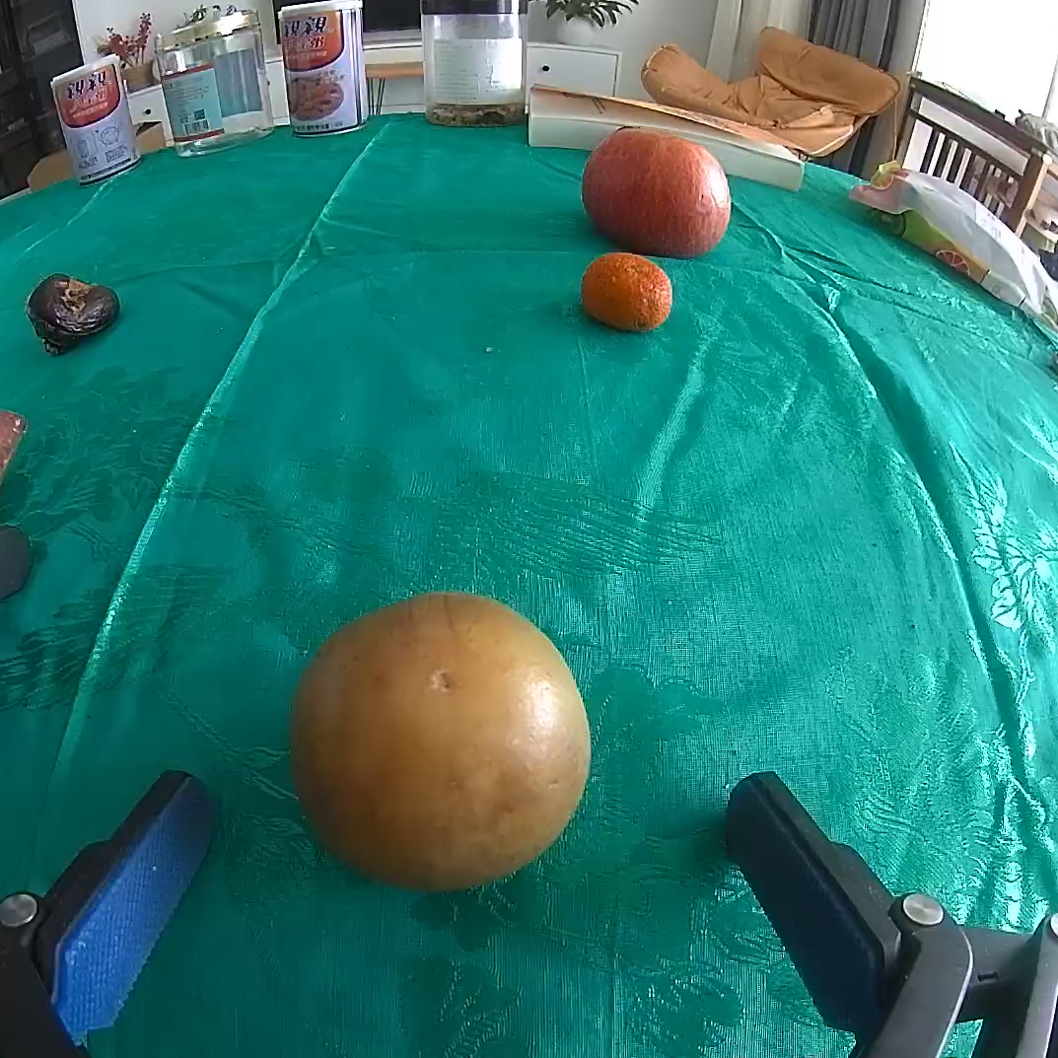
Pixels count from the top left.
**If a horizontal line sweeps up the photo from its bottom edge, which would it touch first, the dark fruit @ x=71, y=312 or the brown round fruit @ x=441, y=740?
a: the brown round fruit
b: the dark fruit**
a

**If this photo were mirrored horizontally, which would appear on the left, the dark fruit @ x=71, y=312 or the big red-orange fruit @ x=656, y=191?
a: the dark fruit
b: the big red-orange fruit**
b

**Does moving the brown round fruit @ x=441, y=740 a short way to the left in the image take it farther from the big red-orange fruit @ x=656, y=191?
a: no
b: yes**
b

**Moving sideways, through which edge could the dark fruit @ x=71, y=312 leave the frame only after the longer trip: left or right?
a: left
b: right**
b

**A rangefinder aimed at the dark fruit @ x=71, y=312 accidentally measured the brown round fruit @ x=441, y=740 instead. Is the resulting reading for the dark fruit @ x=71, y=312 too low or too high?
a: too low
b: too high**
a

